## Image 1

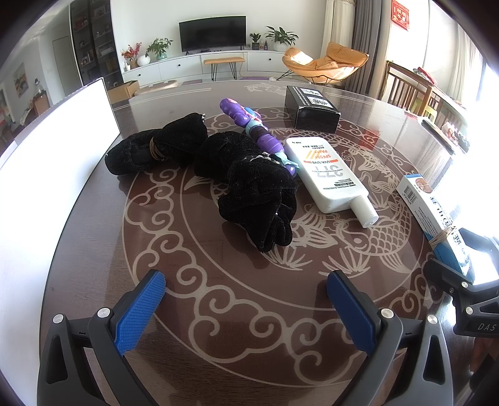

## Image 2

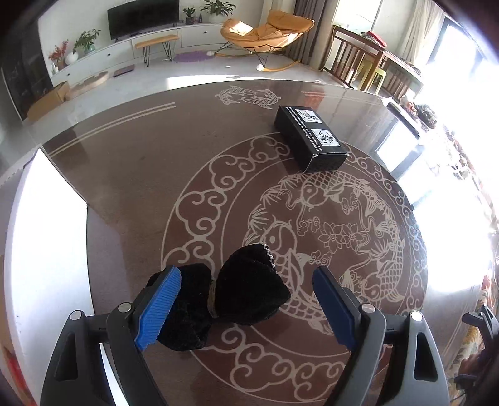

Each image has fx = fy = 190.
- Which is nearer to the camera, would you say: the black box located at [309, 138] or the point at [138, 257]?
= point at [138, 257]
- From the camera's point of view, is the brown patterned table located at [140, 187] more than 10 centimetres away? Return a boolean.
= true
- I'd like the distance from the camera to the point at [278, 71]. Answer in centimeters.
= 148.3
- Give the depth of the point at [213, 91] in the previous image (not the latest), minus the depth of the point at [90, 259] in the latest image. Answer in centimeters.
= 15.7
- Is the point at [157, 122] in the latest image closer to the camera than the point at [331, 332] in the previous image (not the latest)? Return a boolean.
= false
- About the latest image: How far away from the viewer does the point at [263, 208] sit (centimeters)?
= 20.0
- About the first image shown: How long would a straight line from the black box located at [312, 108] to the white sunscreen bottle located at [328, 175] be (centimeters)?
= 10.7
